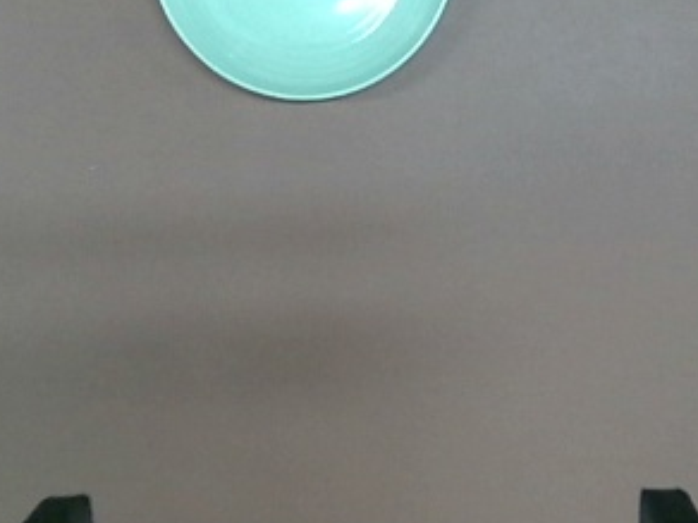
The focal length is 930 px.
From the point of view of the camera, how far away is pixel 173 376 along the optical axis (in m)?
0.666

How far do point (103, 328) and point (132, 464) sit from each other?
3.89 inches

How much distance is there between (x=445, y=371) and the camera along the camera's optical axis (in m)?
0.648

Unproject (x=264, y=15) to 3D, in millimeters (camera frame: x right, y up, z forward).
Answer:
(-56, 165, 611)

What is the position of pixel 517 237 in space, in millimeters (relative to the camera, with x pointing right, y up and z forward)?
(116, 17, 627)

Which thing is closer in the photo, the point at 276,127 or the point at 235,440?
the point at 276,127

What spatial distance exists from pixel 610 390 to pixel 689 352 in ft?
0.199

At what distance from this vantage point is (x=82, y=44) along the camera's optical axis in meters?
0.631

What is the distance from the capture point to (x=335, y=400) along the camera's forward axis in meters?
0.658

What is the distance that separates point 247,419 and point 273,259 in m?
0.115

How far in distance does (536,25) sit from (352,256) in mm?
201

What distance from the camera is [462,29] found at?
0.606 m

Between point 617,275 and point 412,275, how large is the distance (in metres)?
0.141

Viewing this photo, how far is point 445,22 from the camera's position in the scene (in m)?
0.606

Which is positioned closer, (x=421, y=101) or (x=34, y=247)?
(x=421, y=101)

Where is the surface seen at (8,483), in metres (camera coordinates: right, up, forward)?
(-0.238, -0.155, 0.690)

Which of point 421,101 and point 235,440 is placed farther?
point 235,440

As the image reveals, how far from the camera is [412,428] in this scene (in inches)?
25.87

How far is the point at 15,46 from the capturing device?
63.6 cm

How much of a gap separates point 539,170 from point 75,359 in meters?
0.347

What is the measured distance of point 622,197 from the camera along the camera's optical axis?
61.6 cm
